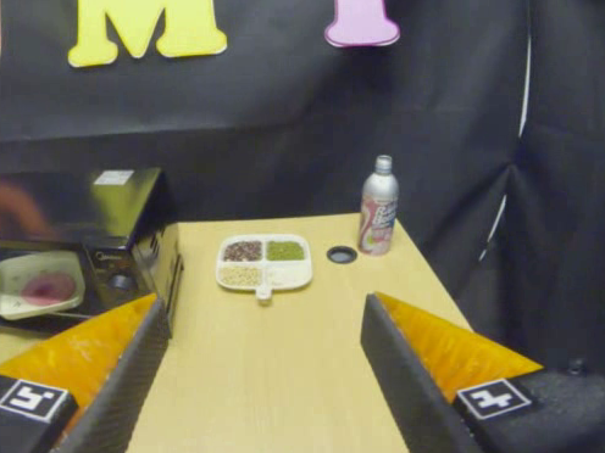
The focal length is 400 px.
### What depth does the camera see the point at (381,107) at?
approx. 78.9 centimetres

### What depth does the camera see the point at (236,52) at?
approx. 69.5 centimetres

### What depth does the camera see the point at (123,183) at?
approx. 51.8 centimetres

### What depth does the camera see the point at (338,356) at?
approx. 50.0 centimetres

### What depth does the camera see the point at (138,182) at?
approx. 52.1 centimetres

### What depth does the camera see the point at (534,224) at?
approx. 83.9 centimetres

